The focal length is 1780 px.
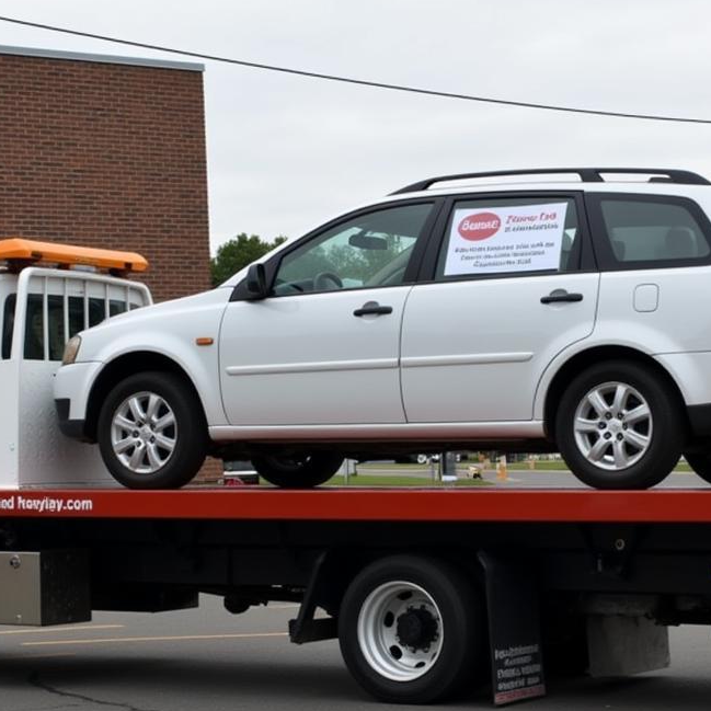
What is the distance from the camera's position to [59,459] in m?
11.7

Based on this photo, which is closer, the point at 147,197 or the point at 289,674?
the point at 289,674

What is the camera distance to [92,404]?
36.7 ft

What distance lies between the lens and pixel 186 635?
568 inches

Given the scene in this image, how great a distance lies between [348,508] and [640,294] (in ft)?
6.44

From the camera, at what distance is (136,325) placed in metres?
11.0

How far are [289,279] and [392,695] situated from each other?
2515mm

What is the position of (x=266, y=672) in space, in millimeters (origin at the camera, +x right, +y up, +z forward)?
(-582, -2079, 11706)

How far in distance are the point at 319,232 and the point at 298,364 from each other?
828 millimetres

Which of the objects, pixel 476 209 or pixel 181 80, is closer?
pixel 476 209

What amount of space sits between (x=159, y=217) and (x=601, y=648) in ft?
65.8

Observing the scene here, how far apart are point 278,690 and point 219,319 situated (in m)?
2.27

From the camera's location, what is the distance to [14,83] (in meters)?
28.0

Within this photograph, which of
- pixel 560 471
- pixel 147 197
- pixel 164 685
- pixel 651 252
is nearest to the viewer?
pixel 651 252

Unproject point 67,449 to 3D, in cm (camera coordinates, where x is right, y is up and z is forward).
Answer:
(-189, -62, 1174)

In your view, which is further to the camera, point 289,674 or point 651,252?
point 289,674

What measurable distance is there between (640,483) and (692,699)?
1.60m

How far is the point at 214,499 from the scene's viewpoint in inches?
402

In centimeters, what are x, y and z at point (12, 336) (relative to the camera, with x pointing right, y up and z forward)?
(-221, 12, 1158)

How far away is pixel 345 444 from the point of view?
34.2ft

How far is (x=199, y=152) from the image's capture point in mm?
29592

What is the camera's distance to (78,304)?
12.1m

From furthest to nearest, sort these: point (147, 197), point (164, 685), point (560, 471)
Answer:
point (560, 471), point (147, 197), point (164, 685)
